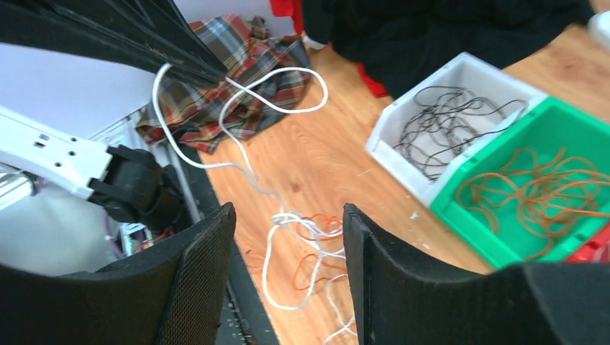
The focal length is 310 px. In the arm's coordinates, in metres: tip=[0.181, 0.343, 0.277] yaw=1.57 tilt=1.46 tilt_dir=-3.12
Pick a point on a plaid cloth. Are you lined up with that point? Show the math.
Plaid cloth: at (252, 53)
Where the gripper would land, going straight down: (353, 308)
Gap right in the image ≈ -0.119 m
Gap up in the image ≈ 0.379 m
Image right, in the arm's axes = (cos(yaw), sin(yaw)) = (cos(1.57), sin(1.57)) = (0.001, 1.000)
Image up, in the arm's axes = (-sin(yaw), cos(yaw)) = (-1.000, 0.001)
Move = gap right × image right + gap up × image up = -0.119 × (0.001, 1.000) + 0.379 × (-1.000, 0.001) = (-0.379, -0.119) m
Goal = tip + move = (0.181, 0.343) + (-0.379, -0.119) = (-0.198, 0.224) m
Distance to move = √((-0.379)² + (-0.119)²) = 0.397 m
Lined up (within 0.02 m)? 0.397 ≥ 0.02, so no
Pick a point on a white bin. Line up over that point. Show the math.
White bin: at (467, 72)
Where the gripper would land, going straight down: (353, 308)
Gap right in the image ≈ 0.189 m
Gap up in the image ≈ 0.278 m
Image right, in the arm's axes = (cos(yaw), sin(yaw)) = (cos(1.57), sin(1.57)) = (0.001, 1.000)
Image up, in the arm's axes = (-sin(yaw), cos(yaw)) = (-1.000, 0.001)
Move = gap right × image right + gap up × image up = 0.189 × (0.001, 1.000) + 0.278 × (-1.000, 0.001) = (-0.278, 0.189) m
Goal = tip + move = (0.181, 0.343) + (-0.278, 0.189) = (-0.097, 0.532) m
Distance to move = √((-0.278)² + 0.189²) = 0.336 m
Lined up before moving (within 0.02 m)? 0.336 ≥ 0.02, so no
